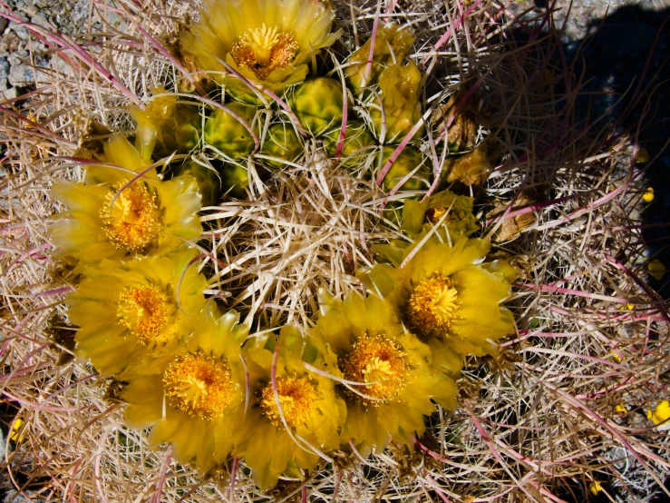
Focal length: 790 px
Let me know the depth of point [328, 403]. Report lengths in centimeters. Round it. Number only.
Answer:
23
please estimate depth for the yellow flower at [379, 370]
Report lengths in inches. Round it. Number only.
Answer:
9
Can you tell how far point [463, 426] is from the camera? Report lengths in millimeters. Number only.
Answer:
268
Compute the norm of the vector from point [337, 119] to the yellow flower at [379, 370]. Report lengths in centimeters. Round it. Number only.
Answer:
8
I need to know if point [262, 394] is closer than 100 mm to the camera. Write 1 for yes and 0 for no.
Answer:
0
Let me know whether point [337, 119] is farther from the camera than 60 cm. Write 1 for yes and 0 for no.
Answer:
0
